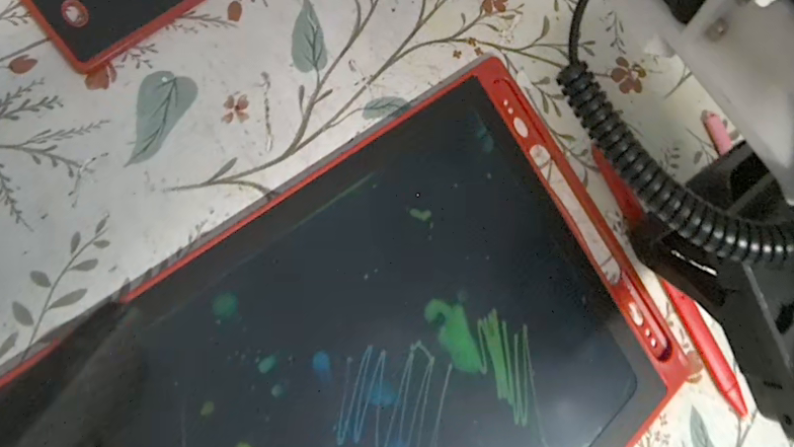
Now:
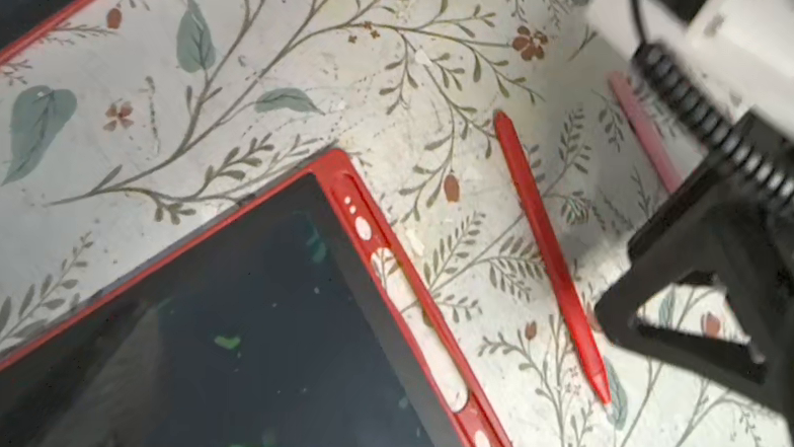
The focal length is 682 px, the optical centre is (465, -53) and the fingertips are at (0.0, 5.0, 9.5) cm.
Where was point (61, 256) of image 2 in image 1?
[177, 243]
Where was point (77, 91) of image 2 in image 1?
[198, 80]
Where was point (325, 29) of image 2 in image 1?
[431, 42]
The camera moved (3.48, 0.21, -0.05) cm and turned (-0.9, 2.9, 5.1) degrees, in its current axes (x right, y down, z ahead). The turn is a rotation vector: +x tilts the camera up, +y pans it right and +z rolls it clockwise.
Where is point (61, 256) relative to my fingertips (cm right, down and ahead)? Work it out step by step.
Same point in image 1: (177, 243)
Lens distortion: small
Without the rotation = (177, 243) rotated by (0.9, -2.9, -5.1) degrees = (165, 263)
Disparity in x = 165 - 61 = 104 px
Pixels from centre = 165 - 465 = -300 px
Depth = (focal length · move right - pixels from centre · move ahead) / disparity = (682 · 3.48 - (-300) · (-0.05)) / 104 = (2373.36 - 15) / 104 = 2358.36 / 104 = 22.7 cm
Right of the camera ≈ -13.5 cm
Down from the camera ≈ 9.6 cm
From the fingertips = (right, down, depth) - fingertips = (-13.5, 9.6, 22.7) - (0.0, 5.0, 9.5) = (-13.5, 4.6, 13.2) cm
Between the fingers? no
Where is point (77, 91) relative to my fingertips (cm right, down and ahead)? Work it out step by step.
Same point in image 1: (198, 80)
Lens distortion: small
Without the rotation = (198, 80) rotated by (0.9, -2.9, -5.1) degrees = (171, 97)
Disparity in x = 171 - 77 = 94 px
Pixels from centre = 171 - 465 = -294 px
Depth = (focal length · move right - pixels from centre · move ahead) / disparity = (682 · 3.48 - (-294) · (-0.05)) / 94 = (2373.36 - 14.7) / 94 = 2358.66 / 94 = 25.1 cm
Right of the camera ≈ -14.3 cm
Down from the camera ≈ 5.0 cm
From the fingertips = (right, down, depth) - fingertips = (-14.3, 5.0, 25.1) - (0.0, 5.0, 9.5) = (-14.3, 0.0, 15.6) cm
Between the fingers? no
